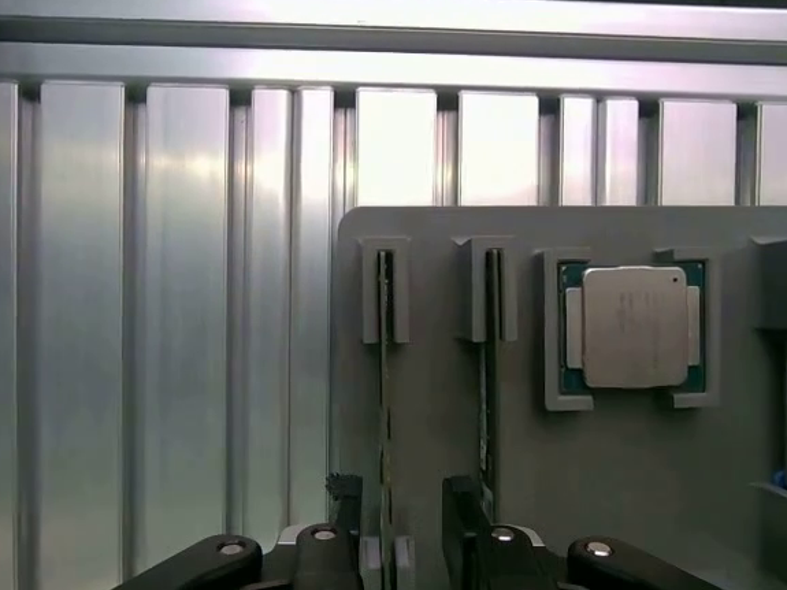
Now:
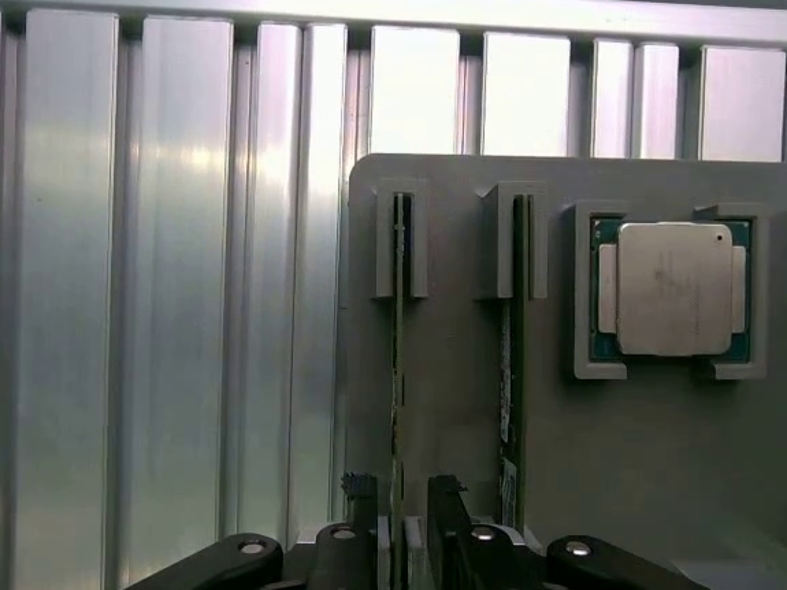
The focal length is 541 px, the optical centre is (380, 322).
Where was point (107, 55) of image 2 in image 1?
[115, 118]
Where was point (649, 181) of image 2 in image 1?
[612, 226]
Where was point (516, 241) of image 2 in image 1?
[489, 289]
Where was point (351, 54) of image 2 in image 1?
[337, 111]
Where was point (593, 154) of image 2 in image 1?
[561, 200]
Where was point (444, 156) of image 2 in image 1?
[423, 208]
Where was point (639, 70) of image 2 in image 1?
[603, 121]
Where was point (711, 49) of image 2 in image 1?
[667, 102]
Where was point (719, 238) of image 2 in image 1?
[674, 280]
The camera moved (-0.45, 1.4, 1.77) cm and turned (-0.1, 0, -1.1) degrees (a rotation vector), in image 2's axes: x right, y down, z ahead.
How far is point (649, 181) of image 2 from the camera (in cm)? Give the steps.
Match in image 1: (612, 226)
Lens distortion: small
Without the rotation = (612, 226) rotated by (0.1, 0, 1.1) degrees = (614, 229)
Parallax in y = 229 - 181 = 48 px
Pixels from centre = 229 - 322 = -93 px
Depth = (focal length * move down - pixels from centre * move ahead) / parallax = (541 * 1.4 - (-93) * 1.77) / 48 = (757.4 - (-164.61)) / 48 = 922.01 / 48 = 19.2 cm
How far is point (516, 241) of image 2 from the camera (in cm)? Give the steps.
Match in image 1: (489, 289)
Lens distortion: small
Without the rotation = (489, 289) rotated by (0.1, 0, 1.1) degrees = (490, 290)
Parallax in y = 290 - 241 = 49 px
Pixels from centre = 290 - 322 = -32 px
Depth = (focal length * move down - pixels from centre * move ahead) / parallax = (541 * 1.4 - (-32) * 1.77) / 49 = (757.4 - (-56.64)) / 49 = 814.04 / 49 = 16.6 cm
